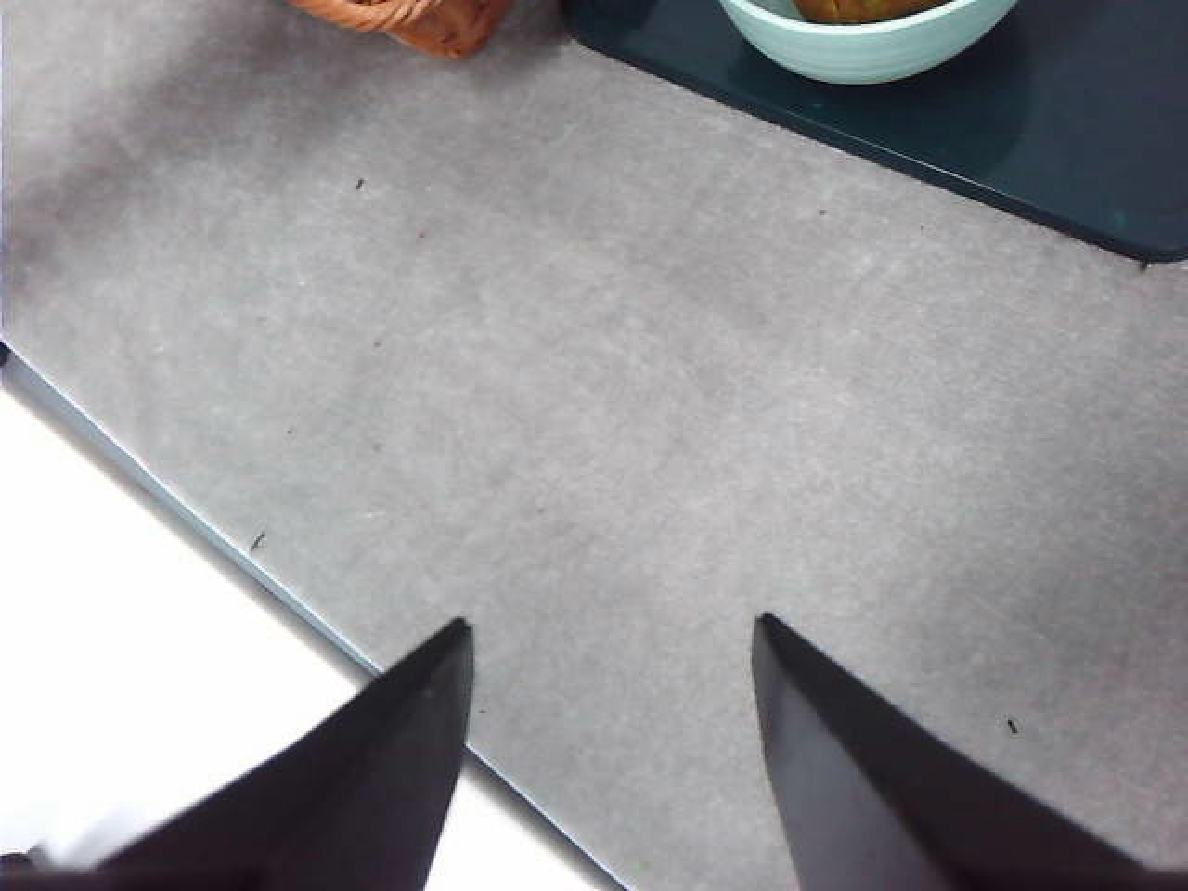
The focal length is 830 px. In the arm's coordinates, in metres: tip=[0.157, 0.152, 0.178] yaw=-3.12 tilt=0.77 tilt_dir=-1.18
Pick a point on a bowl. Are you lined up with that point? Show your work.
Bowl: at (865, 45)
Where the gripper would land, going straight down: (771, 694)
Offset right in the image ≈ 0.047 m
Offset up in the image ≈ 0.188 m
Image right, in the arm's axes = (cos(yaw), sin(yaw)) = (cos(-3.12), sin(-3.12)) = (-1.000, -0.022)
Image up, in the arm's axes = (-sin(yaw), cos(yaw)) = (0.022, -1.000)
Move = offset right × image right + offset up × image up = 0.047 × (-1.000, -0.022) + 0.188 × (0.022, -1.000) = (-0.043, -0.189) m
Target = tip + move = (0.157, 0.152) + (-0.043, -0.189) = (0.114, -0.037) m
Length of the move = √((-0.043)² + (-0.189)²) = 0.194 m
Lined up (within 0.02 m)? 0.194 ≥ 0.02, so no
